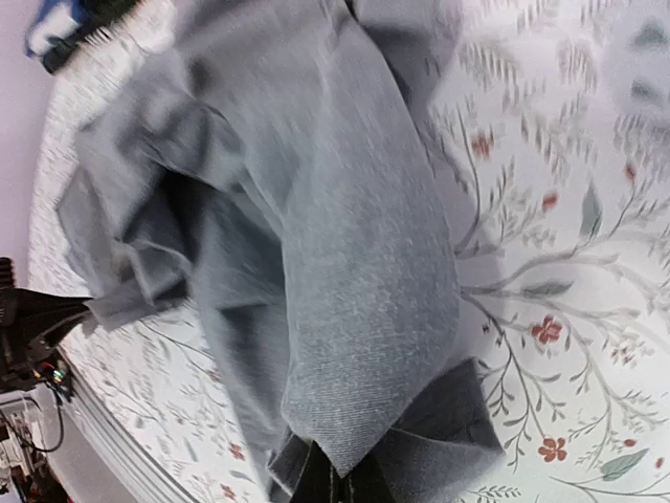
Q1. Depth-wise, point (262,324) or point (92,50): which comes first? Reply in plain English.
A1. It's point (262,324).

Q2. Depth-wise, point (311,457) or point (197,29): which comes first? Reply in plain English.
A2. It's point (311,457).

Q3. For this image, determine the depth of point (612,104). Reply in plain English.
A3. That's 5.6 in.

Q4. Camera distance of point (495,169)? Reply in plain English.
A4. 7.0 in.

Q5. what is distance between point (311,457) and point (600,359)
Reply in plain English.
A5. It comes to 6.7 in.

Q6. Range to point (600,359)? Reply in plain English.
A6. The depth is 6.0 in.

